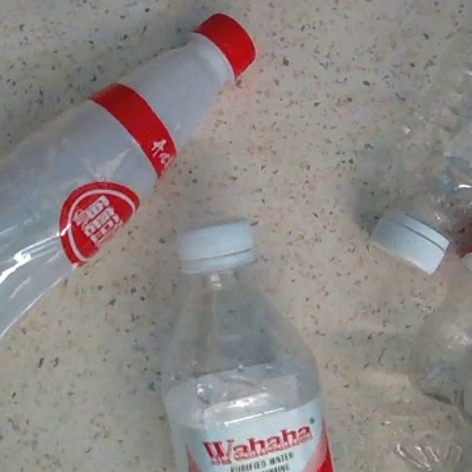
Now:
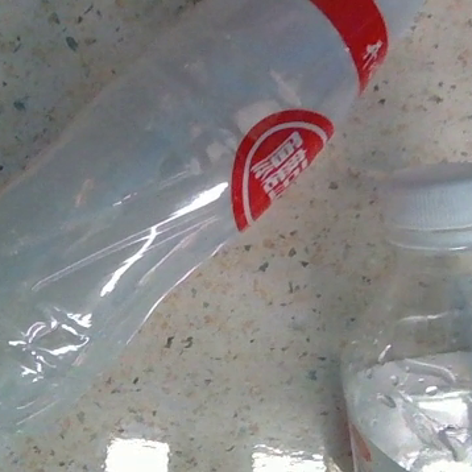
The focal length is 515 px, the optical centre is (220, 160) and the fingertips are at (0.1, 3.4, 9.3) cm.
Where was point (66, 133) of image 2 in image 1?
out of view
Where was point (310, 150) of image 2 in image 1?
[120, 209]
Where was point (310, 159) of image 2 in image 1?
[123, 216]
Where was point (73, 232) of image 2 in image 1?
out of view
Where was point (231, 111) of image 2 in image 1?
[60, 182]
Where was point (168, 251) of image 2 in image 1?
[25, 275]
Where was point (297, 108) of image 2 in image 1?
[103, 181]
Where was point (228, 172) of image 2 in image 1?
[57, 220]
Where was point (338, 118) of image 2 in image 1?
[142, 189]
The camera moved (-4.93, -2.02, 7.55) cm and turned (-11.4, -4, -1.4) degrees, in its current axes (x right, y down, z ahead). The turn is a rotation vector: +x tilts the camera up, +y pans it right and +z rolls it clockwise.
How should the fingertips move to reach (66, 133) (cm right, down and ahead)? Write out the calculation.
Match in image 1: out of view, so can't triangulate
Depth by eye: about 12.9 cm
Right of the camera = (x - centre x) * depth / focal length = (66 - 220) * 12.9 / 515 = -3.9 cm
Down from the camera = (y - centre y) * depth / focal length = (133 - 160) * 12.9 / 515 = -0.7 cm
From the fingertips = (right, down, depth) - fingertips = (-3.9, -0.7, 12.9) - (0.1, 3.4, 9.3) = (-4.0, -4.1, 3.6) cm
Between the fingers? no
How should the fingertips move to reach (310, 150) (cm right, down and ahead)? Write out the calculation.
Match in image 1: (120, 209)
Lens distortion: small
With the camera's turn undone = (120, 209) rotated by (11.4, 4, 1.4) degrees = (157, 104)
Disparity in x = 157 - 310 = -153 px
Pixels from centre = 157 - 220 = -63 px
Depth = (focal length * move right - pixels from centre * move ahead) / disparity = (515 * (-4.93) - (-63) * 7.55) / (-153) = (-2538.95 - (-475.65)) / (-153) = -2063.3 / (-153) = 13.5 cm
Right of the camera = (x - centre x) * depth / focal length = (310 - 220) * 13.5 / 515 = 2.4 cm
Down from the camera = (y - centre y) * depth / focal length = (150 - 160) * 13.5 / 515 = -0.3 cm
From the fingertips = (right, down, depth) - fingertips = (2.4, -0.3, 13.5) - (0.1, 3.4, 9.3) = (2.3, -3.7, 4.2) cm
Between the fingers? no
